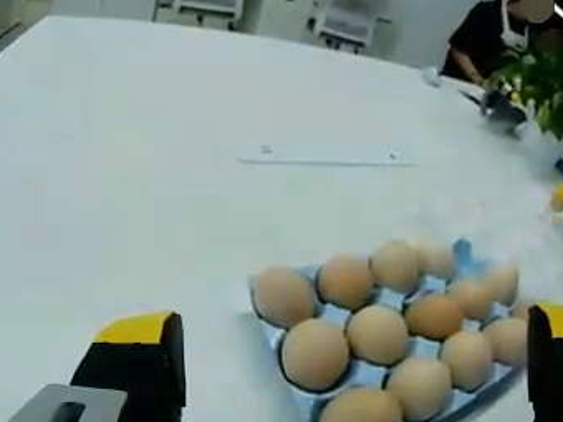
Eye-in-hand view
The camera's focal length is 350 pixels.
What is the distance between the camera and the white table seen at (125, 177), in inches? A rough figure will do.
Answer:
Depth: 13 in.
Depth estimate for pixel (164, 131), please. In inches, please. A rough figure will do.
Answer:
I'd estimate 16 in.
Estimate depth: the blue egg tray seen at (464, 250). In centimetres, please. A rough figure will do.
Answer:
Looks like 33 cm.
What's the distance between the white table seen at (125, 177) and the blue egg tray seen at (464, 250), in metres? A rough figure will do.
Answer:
Looks like 0.36 m.
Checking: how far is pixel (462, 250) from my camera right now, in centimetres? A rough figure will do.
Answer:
33 cm or so.
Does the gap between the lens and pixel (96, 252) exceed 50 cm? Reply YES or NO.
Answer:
NO
